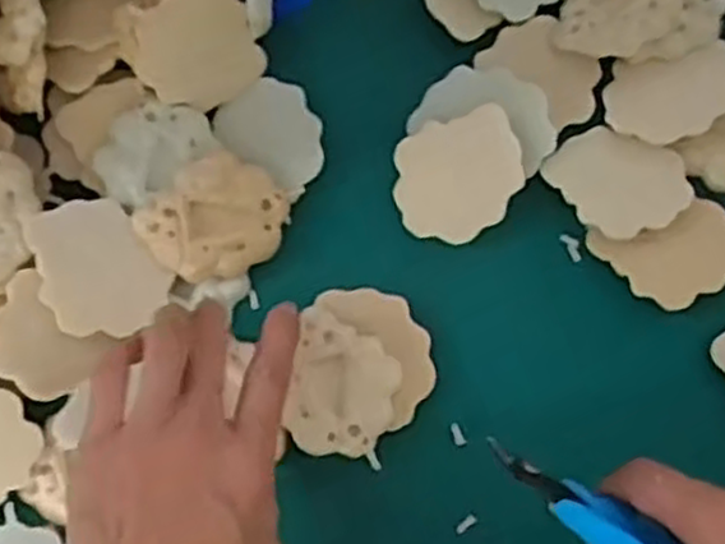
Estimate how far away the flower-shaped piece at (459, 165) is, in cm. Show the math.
Edge pixels: (470, 111), (469, 242)
Actual size ~ 6.2 cm
Size in the image = sqrt((470 - 469)**2 + (242 - 111)**2) = 131 px
Focal length ~ 940 px
Depth = focal length * actual size / size in the image = 940 * 6.2 / 131 = 44.5 cm
